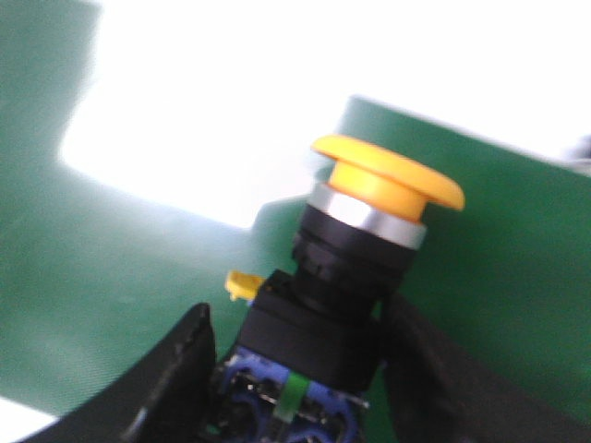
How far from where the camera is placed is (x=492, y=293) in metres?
0.164

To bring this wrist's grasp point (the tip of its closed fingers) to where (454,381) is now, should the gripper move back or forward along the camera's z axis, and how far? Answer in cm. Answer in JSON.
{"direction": "back", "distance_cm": 4.1}

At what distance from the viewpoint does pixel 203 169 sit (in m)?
0.164

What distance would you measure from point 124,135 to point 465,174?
12.4cm

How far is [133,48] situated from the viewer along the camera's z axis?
0.537 ft

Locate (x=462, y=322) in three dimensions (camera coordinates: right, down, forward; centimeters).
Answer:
(5.9, 4.0, 16.4)

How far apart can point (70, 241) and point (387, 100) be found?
0.413 feet

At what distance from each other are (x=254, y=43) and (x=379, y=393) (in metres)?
0.135

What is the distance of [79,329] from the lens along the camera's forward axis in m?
0.165

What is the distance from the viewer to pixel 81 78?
0.164 metres

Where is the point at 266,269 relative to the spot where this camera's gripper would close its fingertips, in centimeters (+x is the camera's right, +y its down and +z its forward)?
(-1.3, -1.1, 4.8)

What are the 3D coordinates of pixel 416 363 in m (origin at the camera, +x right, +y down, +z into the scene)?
(0.023, 0.030, 0.089)

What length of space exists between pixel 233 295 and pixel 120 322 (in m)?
0.070

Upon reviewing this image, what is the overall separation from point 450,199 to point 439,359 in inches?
1.48

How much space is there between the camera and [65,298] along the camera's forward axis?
165 millimetres

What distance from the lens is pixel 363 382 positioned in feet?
0.344

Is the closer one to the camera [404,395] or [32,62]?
[404,395]

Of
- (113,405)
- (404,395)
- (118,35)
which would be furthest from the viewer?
(118,35)

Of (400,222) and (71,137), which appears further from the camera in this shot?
(71,137)

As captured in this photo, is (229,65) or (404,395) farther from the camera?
(229,65)

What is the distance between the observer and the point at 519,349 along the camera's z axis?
16.4 cm

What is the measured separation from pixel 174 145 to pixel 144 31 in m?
0.042

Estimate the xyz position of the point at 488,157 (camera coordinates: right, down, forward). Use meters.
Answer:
(0.068, -0.020, 0.163)

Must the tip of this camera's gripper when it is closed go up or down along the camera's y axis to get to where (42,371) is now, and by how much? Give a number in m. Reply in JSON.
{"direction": "down", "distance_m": 0.026}

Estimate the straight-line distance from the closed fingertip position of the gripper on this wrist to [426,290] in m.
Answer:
0.065

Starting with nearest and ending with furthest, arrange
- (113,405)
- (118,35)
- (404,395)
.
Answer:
(113,405) < (404,395) < (118,35)

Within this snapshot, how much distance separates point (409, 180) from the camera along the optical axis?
99 millimetres
